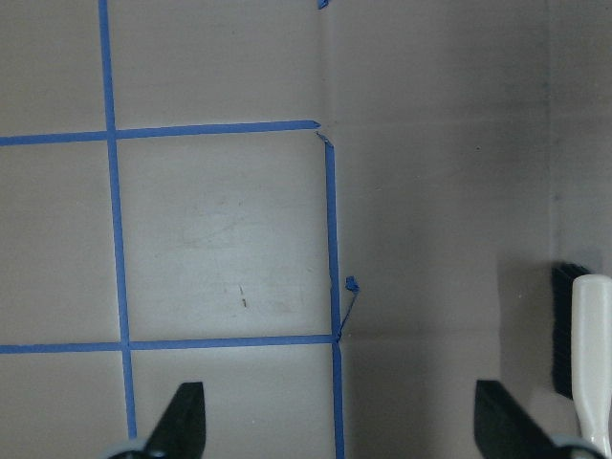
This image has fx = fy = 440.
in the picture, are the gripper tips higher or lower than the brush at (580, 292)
lower
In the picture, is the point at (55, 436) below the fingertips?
yes
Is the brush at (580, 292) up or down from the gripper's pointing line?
down
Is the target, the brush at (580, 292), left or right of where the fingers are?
right
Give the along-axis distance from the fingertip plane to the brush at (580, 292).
about 10.6 inches
